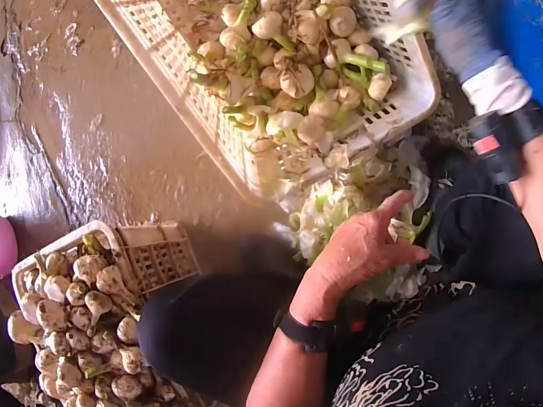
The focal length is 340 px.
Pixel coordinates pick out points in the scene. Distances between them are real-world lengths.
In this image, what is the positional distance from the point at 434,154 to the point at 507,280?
1.265 feet

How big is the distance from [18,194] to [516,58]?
4.401 feet

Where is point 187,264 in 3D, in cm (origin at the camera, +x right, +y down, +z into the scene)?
(-18.5, 13.4, 71.6)

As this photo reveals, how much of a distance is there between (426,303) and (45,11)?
1.414m

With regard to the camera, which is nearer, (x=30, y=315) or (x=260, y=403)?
(x=260, y=403)

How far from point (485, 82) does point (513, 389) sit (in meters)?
0.274

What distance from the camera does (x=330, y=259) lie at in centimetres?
33.0

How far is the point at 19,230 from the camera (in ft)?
2.791

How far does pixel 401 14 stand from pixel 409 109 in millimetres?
216

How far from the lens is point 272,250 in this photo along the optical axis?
69.1cm

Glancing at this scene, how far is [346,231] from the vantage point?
0.342 meters

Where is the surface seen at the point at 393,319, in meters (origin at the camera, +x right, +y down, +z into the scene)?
(0.147, 0.145, 0.378)

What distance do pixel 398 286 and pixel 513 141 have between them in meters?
0.460

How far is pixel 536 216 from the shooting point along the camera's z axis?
0.883ft

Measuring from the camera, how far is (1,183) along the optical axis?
86.6cm

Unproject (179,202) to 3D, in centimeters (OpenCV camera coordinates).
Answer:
(-21.7, -0.1, 77.8)

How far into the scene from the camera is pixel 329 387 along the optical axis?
33.5 cm

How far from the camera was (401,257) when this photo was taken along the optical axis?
0.330 m

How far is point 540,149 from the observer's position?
9.55 inches
